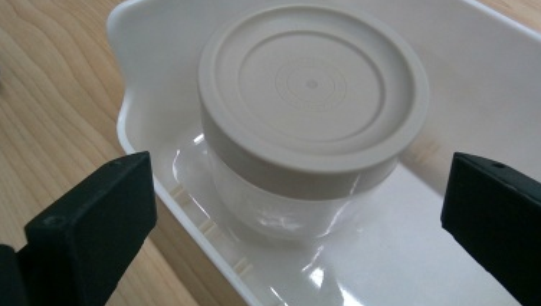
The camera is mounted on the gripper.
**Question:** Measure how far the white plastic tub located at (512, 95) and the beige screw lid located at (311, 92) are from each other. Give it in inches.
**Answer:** That's roughly 3.9 in.

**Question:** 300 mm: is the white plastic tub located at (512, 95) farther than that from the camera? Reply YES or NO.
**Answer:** NO.

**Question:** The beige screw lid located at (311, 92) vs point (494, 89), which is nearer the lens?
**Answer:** Looks like the beige screw lid located at (311, 92).

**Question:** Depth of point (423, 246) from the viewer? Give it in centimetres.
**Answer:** Its depth is about 16.7 cm.

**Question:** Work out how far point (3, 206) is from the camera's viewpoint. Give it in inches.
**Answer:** 6.6 in, roughly.

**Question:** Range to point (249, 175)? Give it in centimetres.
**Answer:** Approximately 10.0 cm.

